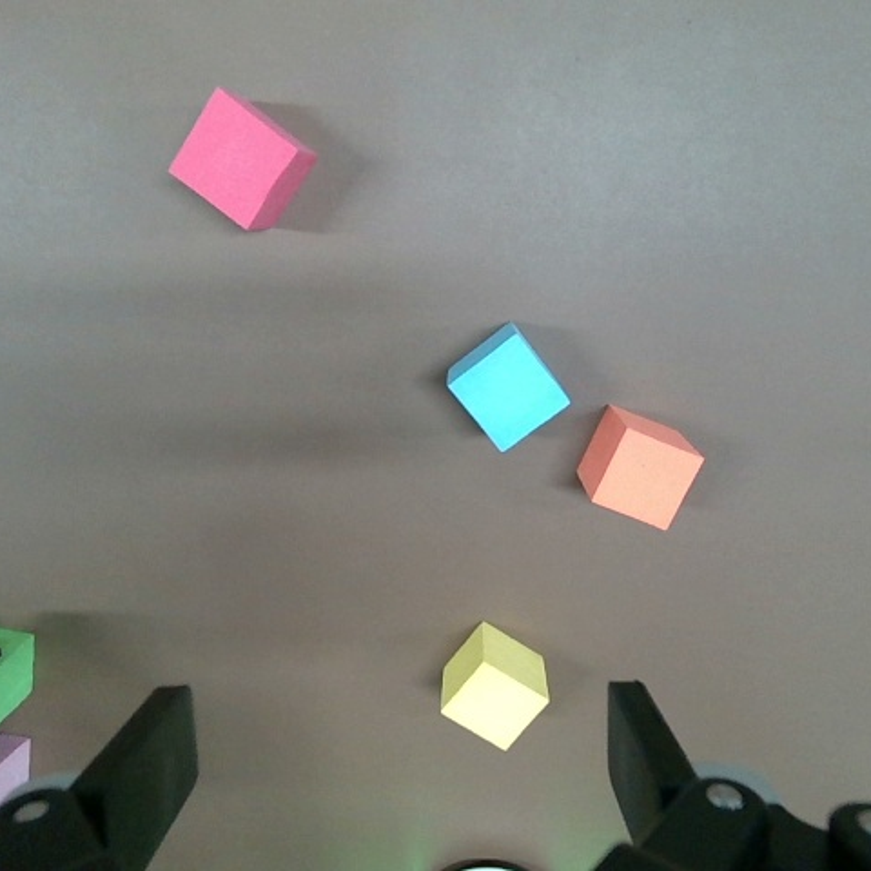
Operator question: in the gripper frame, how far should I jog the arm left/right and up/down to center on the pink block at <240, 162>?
It's 0.115 m to the left and 0.197 m up.
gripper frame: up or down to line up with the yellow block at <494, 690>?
Move down.
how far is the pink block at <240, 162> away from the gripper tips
I estimate 0.370 m.
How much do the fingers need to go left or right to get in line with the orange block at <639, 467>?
That's 0.144 m to the right.
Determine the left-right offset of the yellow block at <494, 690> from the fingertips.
About 0.050 m to the right.
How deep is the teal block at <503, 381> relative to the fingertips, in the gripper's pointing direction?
Still 0.314 m.
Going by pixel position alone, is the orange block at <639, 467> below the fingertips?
No.
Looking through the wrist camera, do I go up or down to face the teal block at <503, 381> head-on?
Looks like up.
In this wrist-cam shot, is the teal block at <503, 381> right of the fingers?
yes
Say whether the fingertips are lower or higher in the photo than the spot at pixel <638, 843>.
The fingertips are higher in the photo.
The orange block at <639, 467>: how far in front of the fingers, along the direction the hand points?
The orange block at <639, 467> is 0.317 m ahead.
